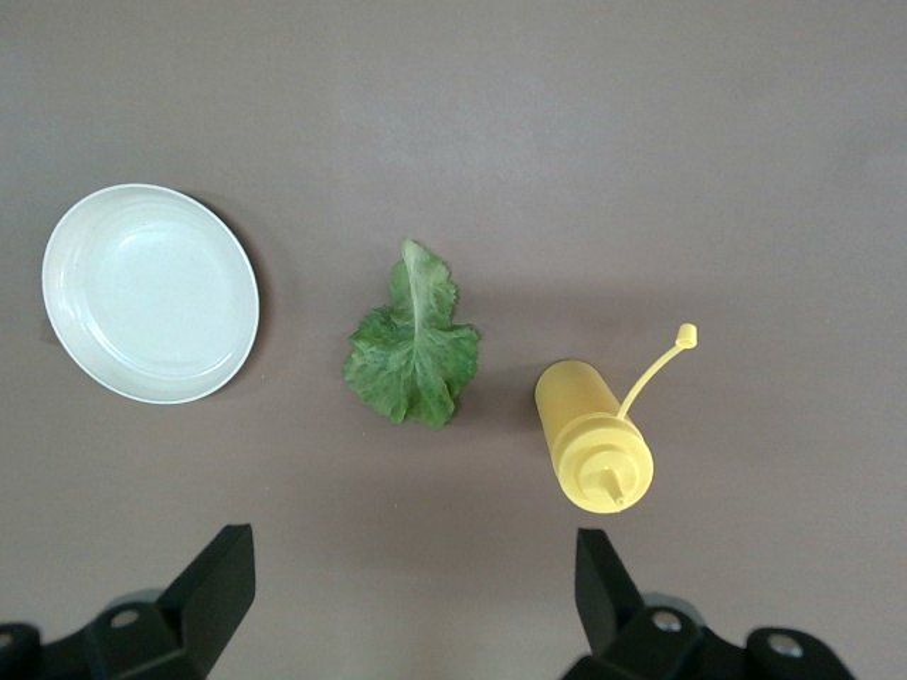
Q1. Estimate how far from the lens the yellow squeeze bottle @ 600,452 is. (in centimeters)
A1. about 34.5 cm

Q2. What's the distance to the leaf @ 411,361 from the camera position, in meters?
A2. about 0.500 m

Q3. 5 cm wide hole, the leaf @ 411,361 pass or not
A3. no

